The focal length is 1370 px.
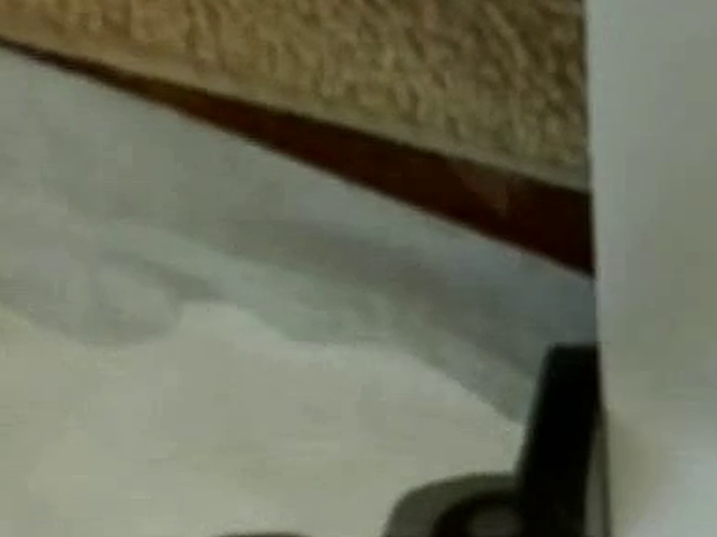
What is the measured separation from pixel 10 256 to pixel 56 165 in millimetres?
12

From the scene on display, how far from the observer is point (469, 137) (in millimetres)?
149

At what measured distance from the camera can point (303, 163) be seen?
15.5 cm

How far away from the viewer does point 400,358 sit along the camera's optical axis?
6.59 inches

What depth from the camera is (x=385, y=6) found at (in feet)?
0.458

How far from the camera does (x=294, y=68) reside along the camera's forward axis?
14.4 centimetres

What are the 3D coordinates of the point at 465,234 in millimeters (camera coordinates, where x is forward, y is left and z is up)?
(160, -12, 4)

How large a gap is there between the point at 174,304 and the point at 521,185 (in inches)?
1.59

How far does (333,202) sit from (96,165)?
24mm

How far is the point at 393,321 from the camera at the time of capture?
165 mm

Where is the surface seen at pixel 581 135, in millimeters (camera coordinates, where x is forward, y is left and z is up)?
(149, -24, 15)

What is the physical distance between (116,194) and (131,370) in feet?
0.072

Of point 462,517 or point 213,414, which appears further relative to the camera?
point 213,414

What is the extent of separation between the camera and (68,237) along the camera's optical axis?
0.156 metres

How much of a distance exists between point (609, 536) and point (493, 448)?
0.107ft

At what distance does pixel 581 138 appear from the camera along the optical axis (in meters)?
0.149

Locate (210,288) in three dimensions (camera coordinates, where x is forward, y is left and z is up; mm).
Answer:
(161, 16, -2)

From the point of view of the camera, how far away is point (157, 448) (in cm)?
17.0
